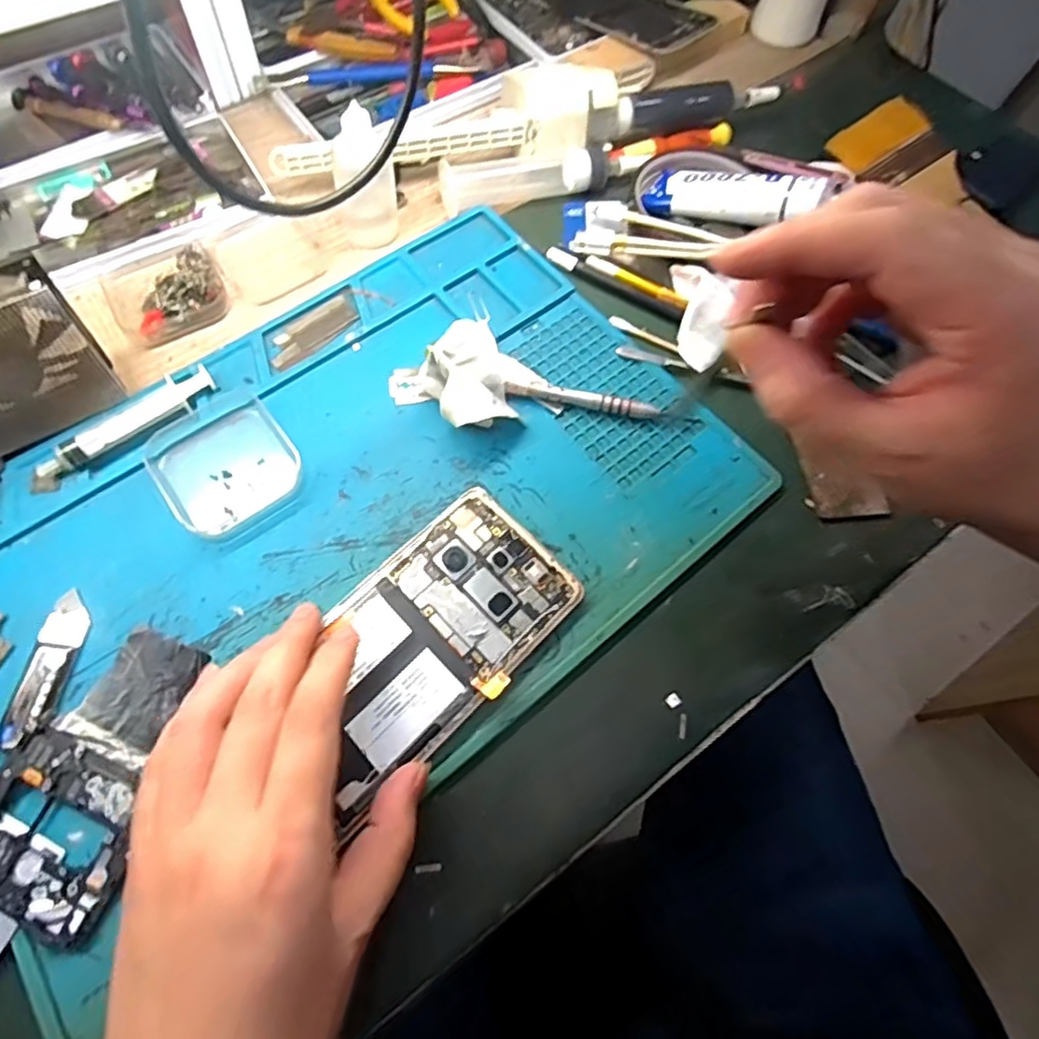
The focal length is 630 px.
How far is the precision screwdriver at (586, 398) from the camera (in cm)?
33.9
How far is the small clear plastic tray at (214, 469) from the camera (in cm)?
31.9
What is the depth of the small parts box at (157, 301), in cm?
36.9
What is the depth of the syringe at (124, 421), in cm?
32.3
